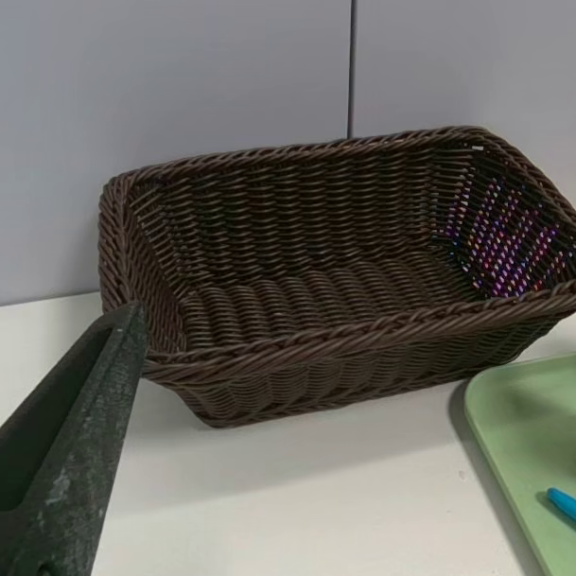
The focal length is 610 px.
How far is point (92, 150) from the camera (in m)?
0.415
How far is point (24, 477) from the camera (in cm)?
7.8
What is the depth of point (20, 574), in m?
0.067
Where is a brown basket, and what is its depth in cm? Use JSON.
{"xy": [348, 270], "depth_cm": 49.4}
